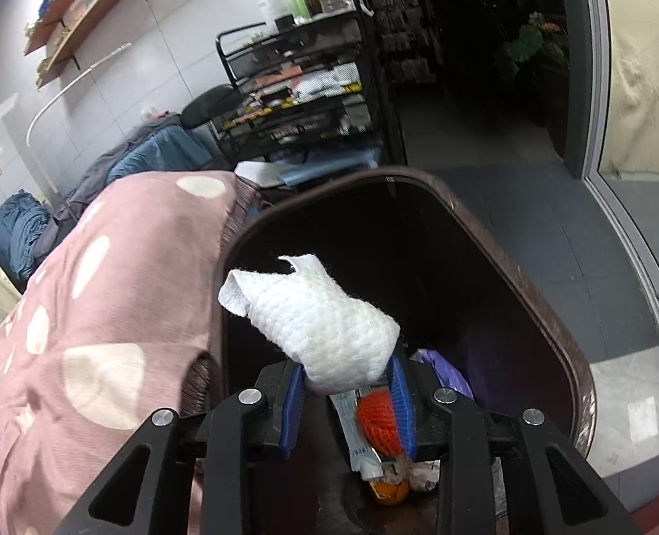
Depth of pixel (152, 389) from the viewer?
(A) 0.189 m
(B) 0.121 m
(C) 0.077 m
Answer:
(B) 0.121 m
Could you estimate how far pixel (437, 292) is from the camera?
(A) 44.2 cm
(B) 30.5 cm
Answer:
(B) 30.5 cm
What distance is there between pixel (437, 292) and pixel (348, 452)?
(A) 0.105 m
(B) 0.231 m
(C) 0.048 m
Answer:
(B) 0.231 m
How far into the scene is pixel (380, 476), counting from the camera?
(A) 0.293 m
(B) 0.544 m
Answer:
(A) 0.293 m
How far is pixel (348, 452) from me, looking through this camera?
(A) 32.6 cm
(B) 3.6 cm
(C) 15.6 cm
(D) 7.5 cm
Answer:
(A) 32.6 cm
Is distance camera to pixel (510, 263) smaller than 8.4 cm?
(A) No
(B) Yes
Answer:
(A) No
